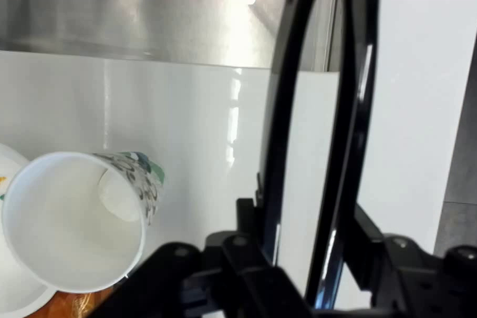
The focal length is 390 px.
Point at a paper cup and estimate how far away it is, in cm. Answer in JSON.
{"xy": [81, 200], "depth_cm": 31.5}
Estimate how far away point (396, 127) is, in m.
0.310
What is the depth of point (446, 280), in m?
0.107
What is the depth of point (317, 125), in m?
0.317
